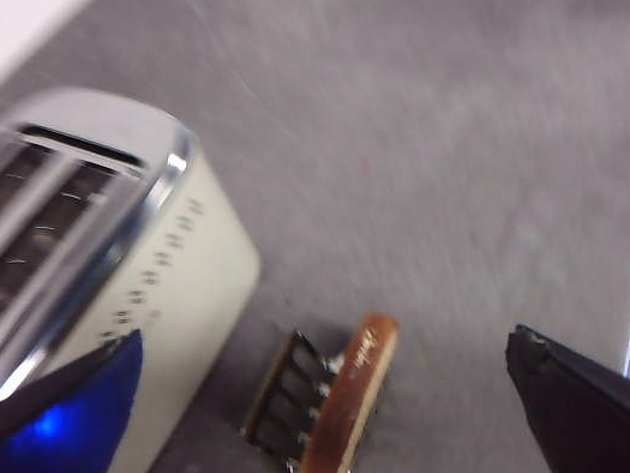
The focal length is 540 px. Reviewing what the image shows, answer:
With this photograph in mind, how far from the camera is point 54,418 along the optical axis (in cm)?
8.6

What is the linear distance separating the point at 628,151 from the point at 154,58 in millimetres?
548

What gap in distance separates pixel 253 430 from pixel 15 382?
0.15 meters

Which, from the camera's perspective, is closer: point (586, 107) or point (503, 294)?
point (503, 294)

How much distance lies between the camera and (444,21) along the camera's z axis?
2.045ft

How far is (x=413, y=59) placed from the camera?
600 millimetres

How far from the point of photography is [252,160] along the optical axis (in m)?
0.57

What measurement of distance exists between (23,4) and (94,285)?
24.88 inches

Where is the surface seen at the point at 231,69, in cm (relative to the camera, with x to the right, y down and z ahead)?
(-10.0, -20.1, 65.6)

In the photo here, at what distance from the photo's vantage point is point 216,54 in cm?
67.7

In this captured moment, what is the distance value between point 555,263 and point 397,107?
229 mm

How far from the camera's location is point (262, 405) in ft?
1.22

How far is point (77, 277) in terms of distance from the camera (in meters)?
0.30

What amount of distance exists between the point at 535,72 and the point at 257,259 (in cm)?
34.2

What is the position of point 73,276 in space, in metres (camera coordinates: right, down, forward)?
(-0.129, 0.022, 0.297)

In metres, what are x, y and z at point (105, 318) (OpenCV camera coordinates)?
(-0.116, 0.045, 0.305)

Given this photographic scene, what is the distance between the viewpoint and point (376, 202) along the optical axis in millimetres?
506

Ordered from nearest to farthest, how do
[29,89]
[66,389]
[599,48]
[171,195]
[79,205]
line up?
[66,389], [171,195], [79,205], [599,48], [29,89]

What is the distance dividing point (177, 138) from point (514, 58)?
15.33 inches

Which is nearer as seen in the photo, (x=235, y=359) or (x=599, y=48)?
(x=235, y=359)

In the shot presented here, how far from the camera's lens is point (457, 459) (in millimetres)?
376

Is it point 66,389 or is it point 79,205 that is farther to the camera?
point 79,205

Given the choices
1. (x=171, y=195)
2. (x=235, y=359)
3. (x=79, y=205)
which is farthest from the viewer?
(x=235, y=359)
